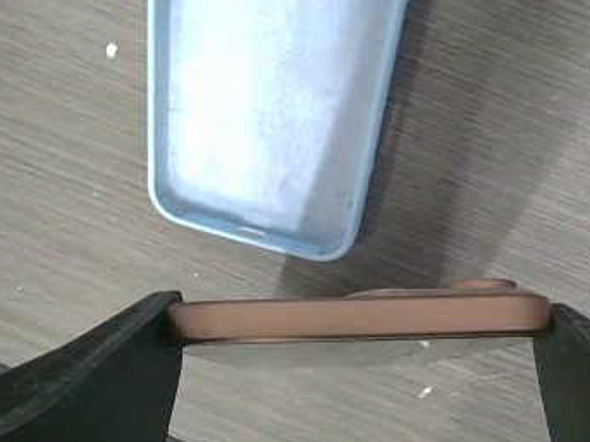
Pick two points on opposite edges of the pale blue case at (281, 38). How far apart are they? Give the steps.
Physical size ≈ 8.5 cm
Endpoints: (149, 36), (398, 40)
Size in pixels = √((398 − 149)² + (40 − 36)²) = 249 px
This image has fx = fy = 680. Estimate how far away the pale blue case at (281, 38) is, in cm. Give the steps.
Depth = focal length × physical size ÷ size in pixels = 680 × 8.5 ÷ 249 = 23.2 cm
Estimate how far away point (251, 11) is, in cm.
22.2
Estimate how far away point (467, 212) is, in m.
0.244
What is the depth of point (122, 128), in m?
0.256
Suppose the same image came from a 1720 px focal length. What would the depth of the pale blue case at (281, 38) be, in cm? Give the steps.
Depth = focal length × physical size ÷ size in pixels = 1720 × 8.5 ÷ 249 = 58.7 cm
